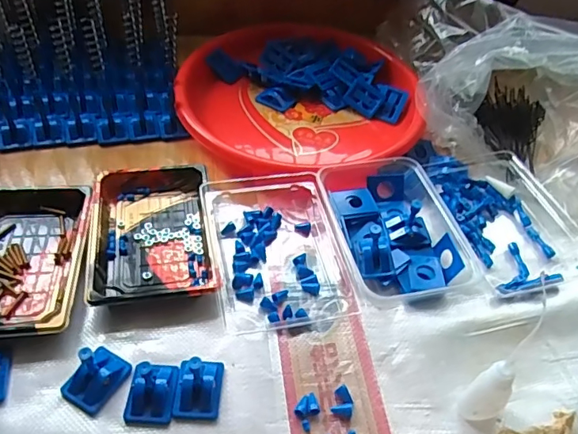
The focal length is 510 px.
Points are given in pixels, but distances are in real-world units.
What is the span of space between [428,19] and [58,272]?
0.507 m

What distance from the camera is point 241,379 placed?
15.78 inches

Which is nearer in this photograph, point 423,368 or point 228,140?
point 423,368

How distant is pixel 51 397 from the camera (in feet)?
1.264

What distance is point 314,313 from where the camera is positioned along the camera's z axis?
1.472 feet

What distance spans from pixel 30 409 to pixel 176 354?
0.363 feet

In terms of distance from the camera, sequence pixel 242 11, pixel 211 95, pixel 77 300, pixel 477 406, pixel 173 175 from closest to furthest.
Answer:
1. pixel 477 406
2. pixel 77 300
3. pixel 173 175
4. pixel 211 95
5. pixel 242 11

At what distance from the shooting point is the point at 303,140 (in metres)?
0.611

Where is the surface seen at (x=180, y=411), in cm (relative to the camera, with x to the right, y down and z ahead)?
(-8.0, 14.4, 37.7)

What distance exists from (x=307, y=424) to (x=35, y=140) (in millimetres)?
437

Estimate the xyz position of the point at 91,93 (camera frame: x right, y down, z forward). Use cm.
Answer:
(-24.3, -15.2, 62.8)

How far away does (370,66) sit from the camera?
693 millimetres

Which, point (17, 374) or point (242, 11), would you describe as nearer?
point (17, 374)

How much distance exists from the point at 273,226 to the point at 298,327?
11.3cm

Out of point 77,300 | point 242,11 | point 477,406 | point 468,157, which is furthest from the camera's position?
point 242,11

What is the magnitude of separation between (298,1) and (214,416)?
61.8 cm

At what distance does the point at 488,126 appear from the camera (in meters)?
0.624

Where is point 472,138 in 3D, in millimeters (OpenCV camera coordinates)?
(212, -91, 588)

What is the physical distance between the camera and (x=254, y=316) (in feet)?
1.450

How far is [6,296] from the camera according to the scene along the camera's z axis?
1.422 feet

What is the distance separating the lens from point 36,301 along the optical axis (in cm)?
43.6

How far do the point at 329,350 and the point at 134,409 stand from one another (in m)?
0.158

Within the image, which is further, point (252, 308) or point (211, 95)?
point (211, 95)
